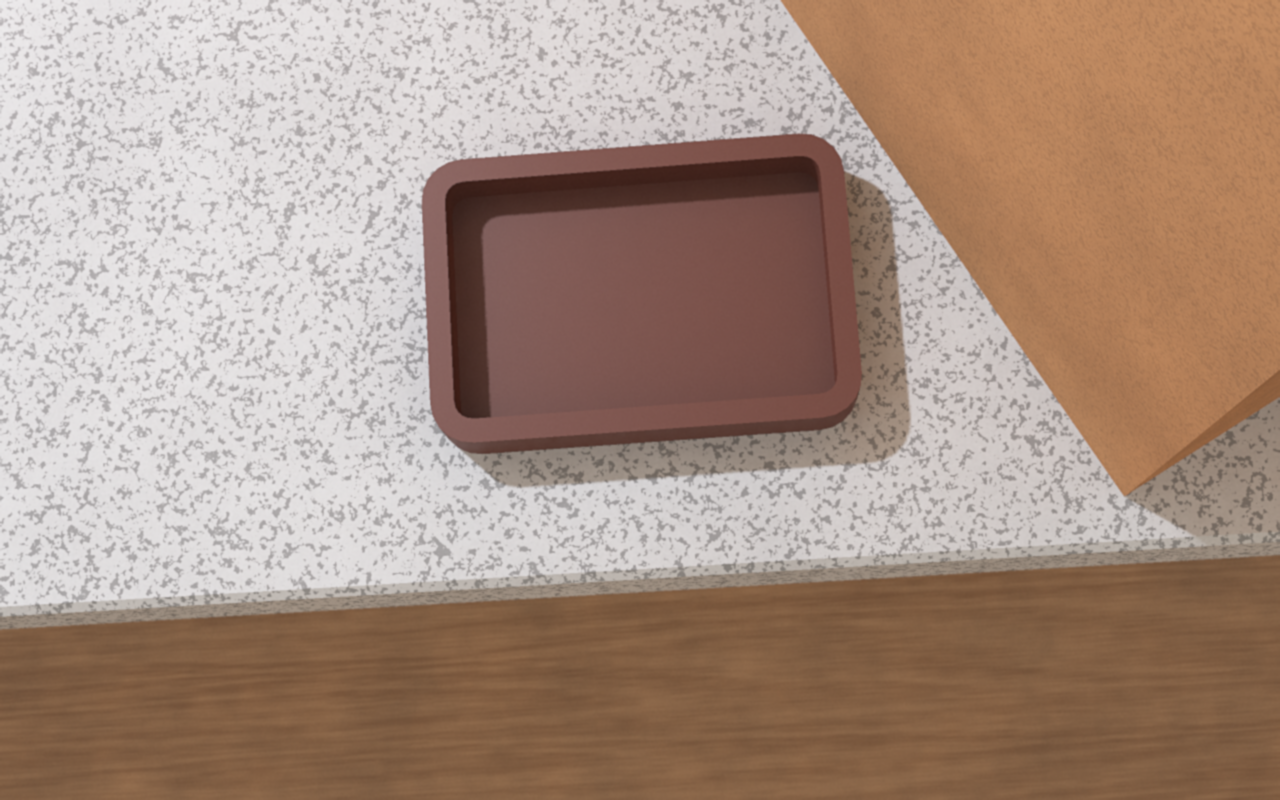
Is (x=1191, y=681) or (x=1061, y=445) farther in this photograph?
(x=1191, y=681)

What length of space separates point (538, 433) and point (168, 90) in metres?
0.124

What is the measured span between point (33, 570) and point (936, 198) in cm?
21.6

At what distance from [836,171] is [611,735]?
2.581ft

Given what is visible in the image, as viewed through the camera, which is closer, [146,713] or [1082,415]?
[1082,415]

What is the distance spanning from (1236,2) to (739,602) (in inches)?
37.71

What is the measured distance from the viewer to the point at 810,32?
0.453 meters

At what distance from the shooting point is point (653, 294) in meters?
0.446

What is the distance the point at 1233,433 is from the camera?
1.432 feet

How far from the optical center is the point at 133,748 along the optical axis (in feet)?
3.918

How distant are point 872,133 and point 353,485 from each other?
0.464 feet

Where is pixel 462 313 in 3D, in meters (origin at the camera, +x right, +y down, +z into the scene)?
(-0.040, -0.019, 0.447)

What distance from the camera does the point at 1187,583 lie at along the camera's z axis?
1.182 m

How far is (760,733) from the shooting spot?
117.7 cm

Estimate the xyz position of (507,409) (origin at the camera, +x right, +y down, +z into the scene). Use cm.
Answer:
(-2.9, 0.2, 44.3)

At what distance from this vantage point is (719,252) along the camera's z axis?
1.467 ft

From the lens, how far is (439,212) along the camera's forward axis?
0.440 metres

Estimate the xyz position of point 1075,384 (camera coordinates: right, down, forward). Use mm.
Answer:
(91, -3, 419)

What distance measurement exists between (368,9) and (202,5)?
1.55 inches

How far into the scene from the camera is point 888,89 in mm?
421

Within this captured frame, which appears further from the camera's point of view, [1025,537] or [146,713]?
[146,713]
